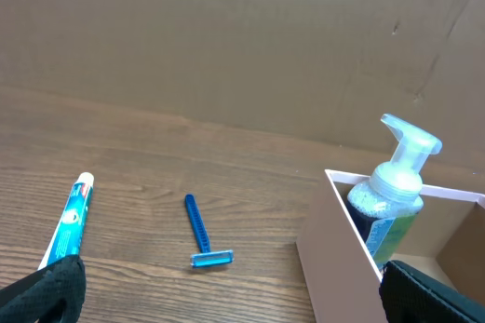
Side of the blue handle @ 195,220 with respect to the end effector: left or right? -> left
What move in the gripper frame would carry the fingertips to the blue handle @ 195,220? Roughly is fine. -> left: 5 cm, down: 14 cm and forward: 22 cm
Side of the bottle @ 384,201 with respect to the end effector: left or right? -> right
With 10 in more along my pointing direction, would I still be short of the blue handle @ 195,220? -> no
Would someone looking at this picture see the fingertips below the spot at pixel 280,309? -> no
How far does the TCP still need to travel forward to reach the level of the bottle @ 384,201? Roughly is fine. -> 16 cm
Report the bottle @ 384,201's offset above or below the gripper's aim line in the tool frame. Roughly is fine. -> down: 8 cm
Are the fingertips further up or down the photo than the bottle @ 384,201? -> down
